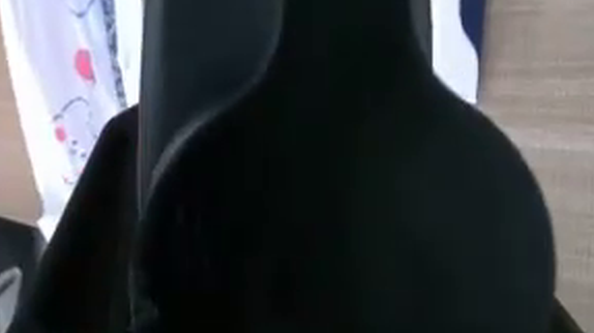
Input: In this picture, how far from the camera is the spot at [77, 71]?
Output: The spot at [77, 71] sits about 20.6 in away.
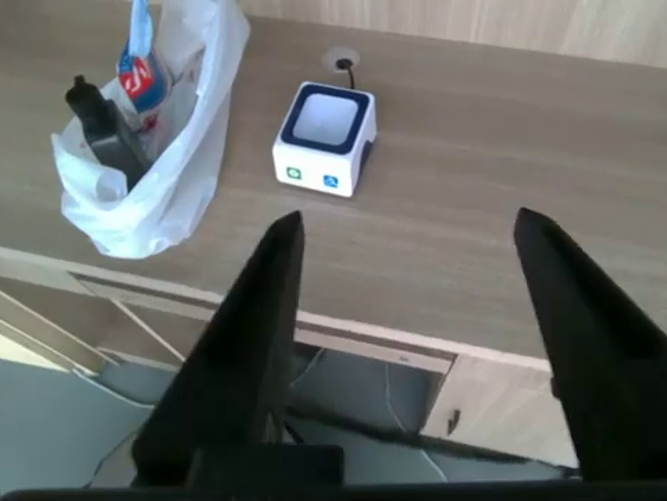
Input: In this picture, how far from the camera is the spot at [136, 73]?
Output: The spot at [136, 73] sits about 20.8 in away.
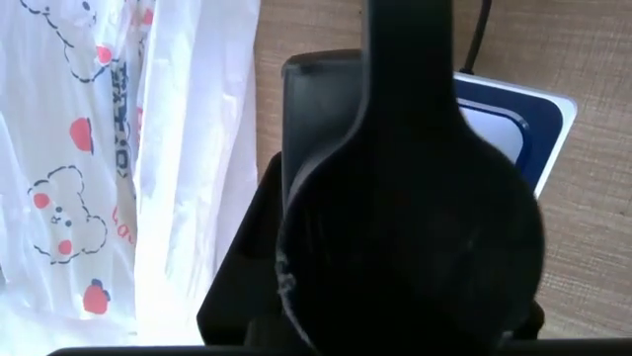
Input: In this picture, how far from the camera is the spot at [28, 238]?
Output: The spot at [28, 238] sits about 8.9 in away.
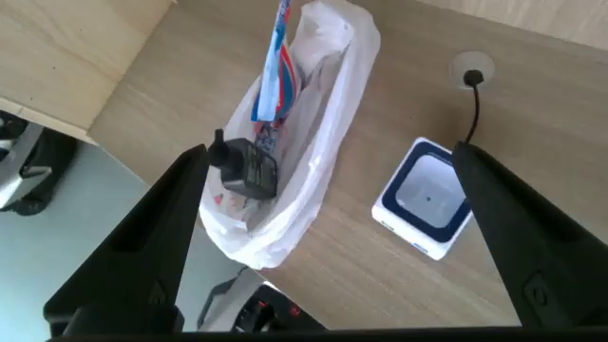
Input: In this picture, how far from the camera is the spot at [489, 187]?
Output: The spot at [489, 187] sits about 3.7 in away.
